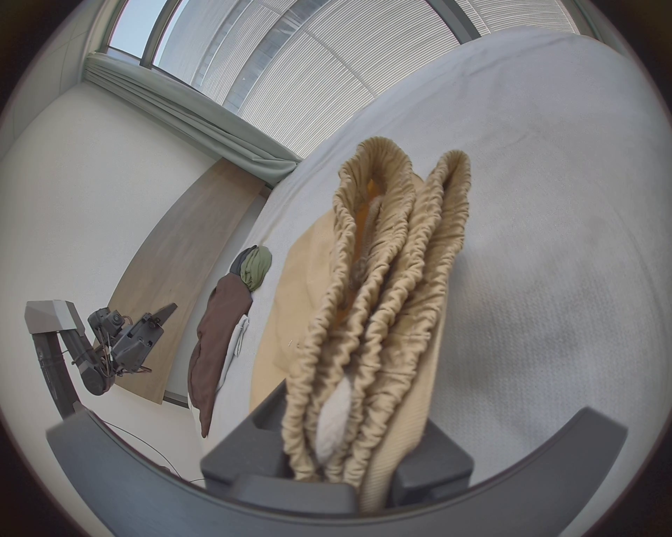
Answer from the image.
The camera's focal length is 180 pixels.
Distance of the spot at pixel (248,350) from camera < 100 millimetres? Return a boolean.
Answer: False
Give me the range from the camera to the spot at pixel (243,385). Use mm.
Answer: 244 millimetres
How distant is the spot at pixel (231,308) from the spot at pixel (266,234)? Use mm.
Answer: 283 millimetres
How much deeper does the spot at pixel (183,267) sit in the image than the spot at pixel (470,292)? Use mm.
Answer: 654 millimetres
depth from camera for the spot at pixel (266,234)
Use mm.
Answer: 581 millimetres
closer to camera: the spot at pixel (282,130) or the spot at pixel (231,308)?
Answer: The spot at pixel (231,308)
